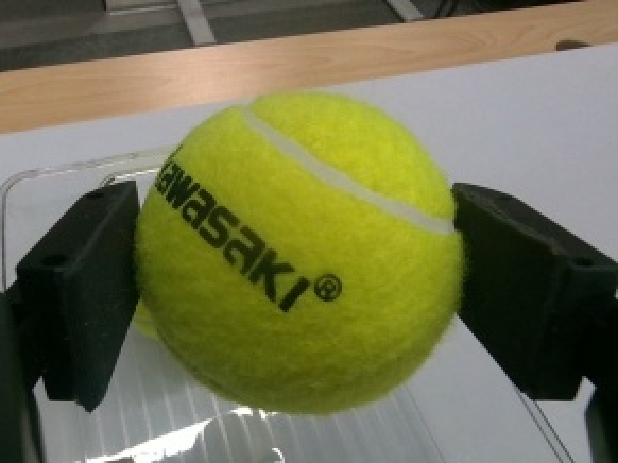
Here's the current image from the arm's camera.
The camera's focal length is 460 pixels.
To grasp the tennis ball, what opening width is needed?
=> 2.6 inches
